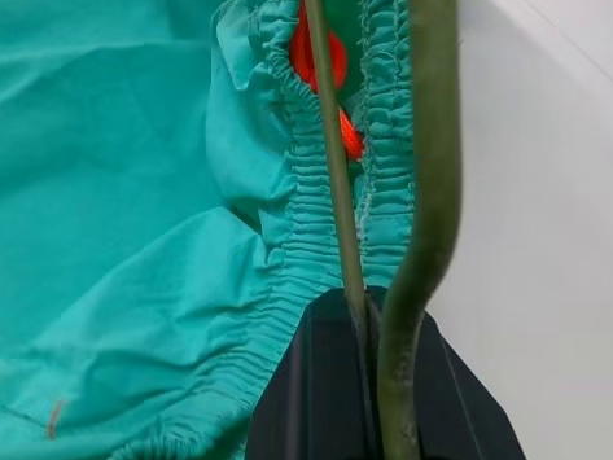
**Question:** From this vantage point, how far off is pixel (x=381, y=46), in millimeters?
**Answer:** 108 mm

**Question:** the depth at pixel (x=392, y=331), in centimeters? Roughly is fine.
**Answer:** 6 cm

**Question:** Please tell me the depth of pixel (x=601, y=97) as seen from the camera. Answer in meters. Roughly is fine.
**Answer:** 0.27 m

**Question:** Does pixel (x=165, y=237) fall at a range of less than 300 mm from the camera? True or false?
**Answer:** true

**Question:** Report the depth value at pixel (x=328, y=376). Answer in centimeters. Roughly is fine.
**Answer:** 6 cm

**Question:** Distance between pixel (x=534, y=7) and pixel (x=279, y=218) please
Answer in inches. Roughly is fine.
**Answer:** 10 in

